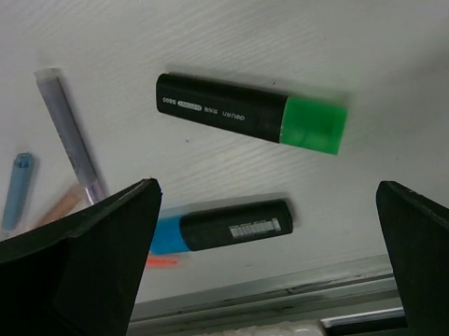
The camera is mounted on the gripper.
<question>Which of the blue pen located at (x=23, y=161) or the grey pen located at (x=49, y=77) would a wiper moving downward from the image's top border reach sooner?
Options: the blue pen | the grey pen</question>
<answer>the grey pen</answer>
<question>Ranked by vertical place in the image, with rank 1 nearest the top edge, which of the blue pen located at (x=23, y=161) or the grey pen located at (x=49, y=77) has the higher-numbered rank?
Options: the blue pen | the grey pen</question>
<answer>the blue pen</answer>
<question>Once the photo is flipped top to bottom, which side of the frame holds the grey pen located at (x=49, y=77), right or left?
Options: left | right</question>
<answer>left</answer>
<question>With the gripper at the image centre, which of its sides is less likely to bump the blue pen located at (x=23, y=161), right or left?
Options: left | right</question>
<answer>right</answer>
